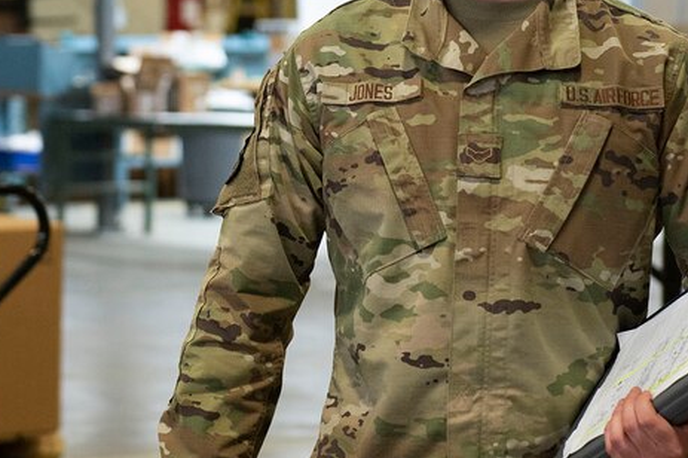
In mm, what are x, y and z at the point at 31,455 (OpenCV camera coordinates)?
(-1125, 817, 7650)

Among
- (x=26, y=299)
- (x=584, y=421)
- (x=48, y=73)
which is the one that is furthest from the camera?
(x=48, y=73)

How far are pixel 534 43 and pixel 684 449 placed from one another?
0.53 m

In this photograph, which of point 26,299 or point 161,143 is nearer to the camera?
point 26,299

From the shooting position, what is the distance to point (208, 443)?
97.3 inches

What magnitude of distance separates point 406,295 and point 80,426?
20.0ft

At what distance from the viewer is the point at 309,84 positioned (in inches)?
100

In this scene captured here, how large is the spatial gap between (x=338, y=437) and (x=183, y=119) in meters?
12.9

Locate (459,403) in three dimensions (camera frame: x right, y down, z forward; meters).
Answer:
(0.13, 0.20, 2.44)

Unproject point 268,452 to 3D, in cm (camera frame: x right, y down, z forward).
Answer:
(-28, 83, 787)

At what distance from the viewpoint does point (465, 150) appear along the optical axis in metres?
2.47

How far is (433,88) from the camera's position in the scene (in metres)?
2.49

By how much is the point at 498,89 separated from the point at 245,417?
49cm

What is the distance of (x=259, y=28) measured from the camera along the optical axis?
22.5 metres

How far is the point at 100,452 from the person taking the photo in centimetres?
782

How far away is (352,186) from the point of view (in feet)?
8.21

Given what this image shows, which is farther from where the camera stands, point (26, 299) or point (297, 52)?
point (26, 299)

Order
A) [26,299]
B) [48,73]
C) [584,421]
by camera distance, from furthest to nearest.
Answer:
[48,73] → [26,299] → [584,421]

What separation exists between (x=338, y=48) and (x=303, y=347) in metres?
8.21

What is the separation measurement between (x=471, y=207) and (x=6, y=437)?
533 centimetres

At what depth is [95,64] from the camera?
59.1 feet

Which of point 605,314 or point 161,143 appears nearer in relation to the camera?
point 605,314

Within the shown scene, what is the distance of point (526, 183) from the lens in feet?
8.06
